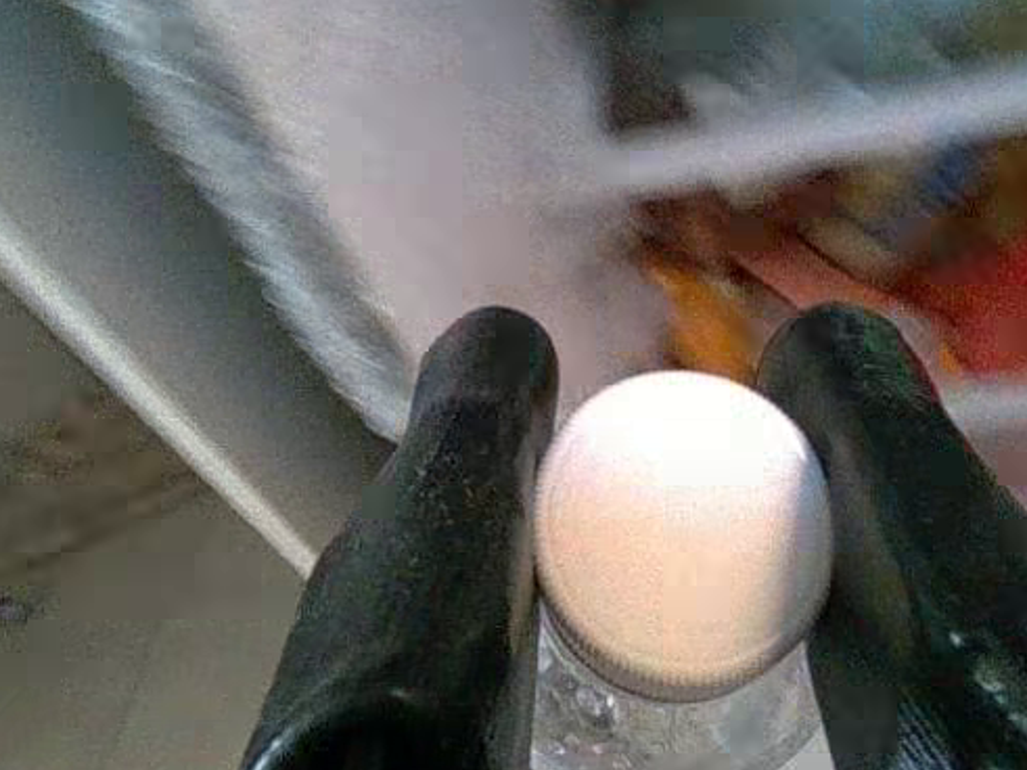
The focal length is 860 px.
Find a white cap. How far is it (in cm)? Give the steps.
Location: (682, 496)
Edges: (683, 373), (683, 699)
Size in the image = 699 - 373 = 326 px
True size ~ 2.9 cm
Depth = focal length * true size / size in the image = 860 * 2.9 / 326 = 7.7 cm
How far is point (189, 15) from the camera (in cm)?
22.1
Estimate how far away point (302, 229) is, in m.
0.269
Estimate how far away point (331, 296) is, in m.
0.287
